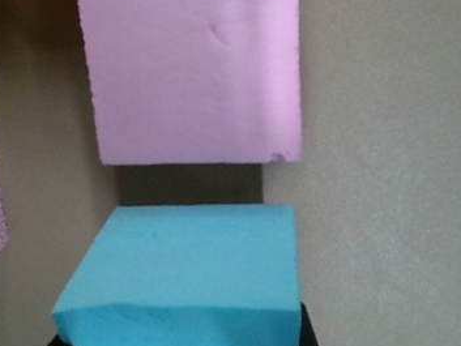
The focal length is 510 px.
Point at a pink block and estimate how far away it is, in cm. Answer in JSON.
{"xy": [192, 38], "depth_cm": 14.5}
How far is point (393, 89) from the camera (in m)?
0.202
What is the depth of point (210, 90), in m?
0.149
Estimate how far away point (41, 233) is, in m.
0.234
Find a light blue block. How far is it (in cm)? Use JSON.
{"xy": [178, 308], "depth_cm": 12.1}
